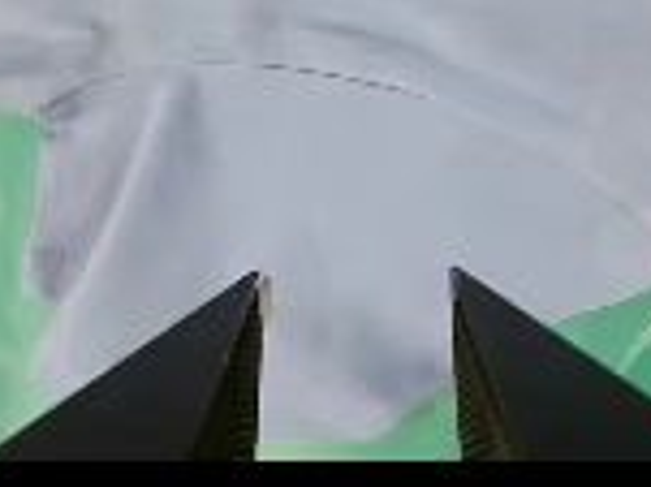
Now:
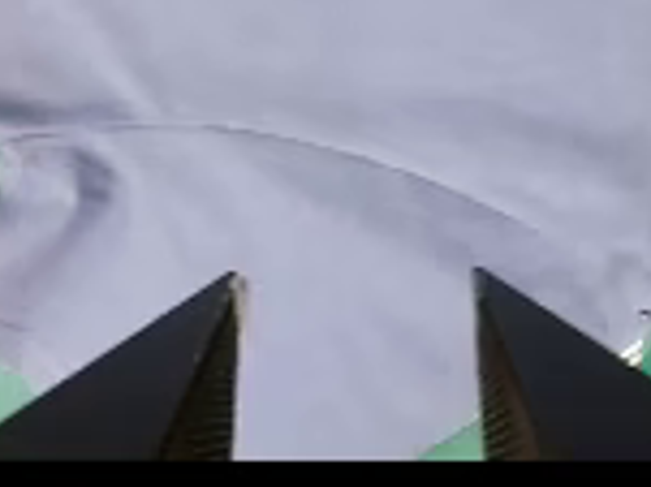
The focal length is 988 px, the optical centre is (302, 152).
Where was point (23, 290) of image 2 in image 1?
[71, 263]
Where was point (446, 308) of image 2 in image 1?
hidden
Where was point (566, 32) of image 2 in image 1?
[634, 45]
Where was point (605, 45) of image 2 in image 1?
out of view
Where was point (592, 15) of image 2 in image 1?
out of view
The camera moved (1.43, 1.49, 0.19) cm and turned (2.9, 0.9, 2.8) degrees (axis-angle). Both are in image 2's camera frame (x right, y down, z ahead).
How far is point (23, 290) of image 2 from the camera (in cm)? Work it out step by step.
Match in image 1: (71, 263)
Lens distortion: small
Without the rotation = (71, 263) rotated by (-2.9, -0.9, -2.8) degrees = (60, 326)
Shift in x = 60 - 23 = 37 px
Pixels from centre = 60 - 302 = -242 px
Depth = (focal length * move right - pixels from centre * move ahead) / shift = (988 * 1.43 - (-242) * 0.19) / 37 = (1412.84 - (-45.98)) / 37 = 1458.82 / 37 = 39.4 cm
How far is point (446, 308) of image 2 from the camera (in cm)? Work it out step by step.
Match in image 1: hidden, so can't triangulate
Depth by eye ~ 33.6 cm
